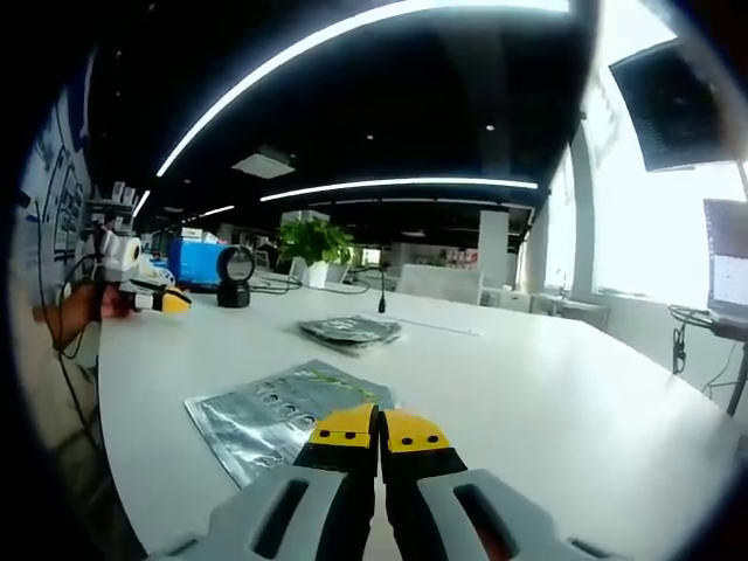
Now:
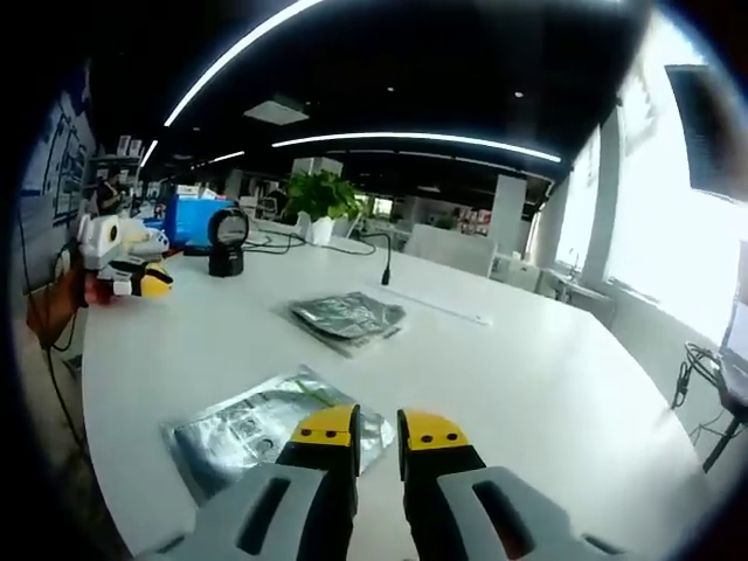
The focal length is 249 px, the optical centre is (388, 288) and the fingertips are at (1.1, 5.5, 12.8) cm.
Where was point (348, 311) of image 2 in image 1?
[351, 328]
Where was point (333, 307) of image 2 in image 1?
[337, 326]
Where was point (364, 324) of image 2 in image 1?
[366, 334]
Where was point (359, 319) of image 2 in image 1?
[361, 332]
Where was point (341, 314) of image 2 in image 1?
[346, 330]
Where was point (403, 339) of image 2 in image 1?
[402, 346]
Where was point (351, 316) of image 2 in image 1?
[354, 331]
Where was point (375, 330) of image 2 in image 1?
[377, 338]
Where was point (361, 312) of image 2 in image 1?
[363, 329]
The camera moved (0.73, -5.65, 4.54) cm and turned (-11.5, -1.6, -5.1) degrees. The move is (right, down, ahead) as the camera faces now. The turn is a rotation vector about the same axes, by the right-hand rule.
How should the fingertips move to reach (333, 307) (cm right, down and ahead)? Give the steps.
In image 1: (337, 326)
Lens distortion: small
With the camera's turn undone = (337, 326) rotated by (11.5, 1.6, 5.1) degrees = (344, 271)
Shift in y = 271 − 307 = -36 px
Pixels from centre = 271 − 288 = -17 px
Depth = (focal length × move down − pixels from centre × move ahead) / shift = (249 × (-5.65) − (-17) × 4.54) / (-36) = (-1406.85 − (-77.18)) / (-36) = -1329.67 / (-36) = 36.9 cm
Right of the camera = (x − centre x) × depth / focal length = (333 − 388) × 36.9 / 249 = -8.2 cm
Down from the camera = (y − centre y) × depth / focal length = (307 − 288) × 36.9 / 249 = 2.8 cm
Offset = (right, down, depth) − fingertips = (-8.2, 2.8, 36.9) − (1.1, 5.5, 12.8) = (-9.3, -2.7, 24.1) cm
Is that point where the fingertips would close? no
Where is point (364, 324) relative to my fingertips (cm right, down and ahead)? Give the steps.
In image 1: (366, 334)
Lens distortion: small
With the camera's turn undone = (366, 334) rotated by (11.5, 1.6, 5.1) degrees = (372, 282)
Shift in y = 282 − 324 = -42 px
Pixels from centre = 282 − 288 = -6 px
Depth = (focal length × move down − pixels from centre × move ahead) / shift = (249 × (-5.65) − (-6) × 4.54) / (-42) = (-1406.85 − (-27.24)) / (-42) = -1379.61 / (-42) = 32.8 cm
Right of the camera = (x − centre x) × depth / focal length = (364 − 388) × 32.8 / 249 = -3.2 cm
Down from the camera = (y − centre y) × depth / focal length = (324 − 288) × 32.8 / 249 = 4.7 cm
Offset = (right, down, depth) − fingertips = (-3.2, 4.7, 32.8) − (1.1, 5.5, 12.8) = (-4.3, -0.8, 20.0) cm
Is that point where the fingertips would close? no
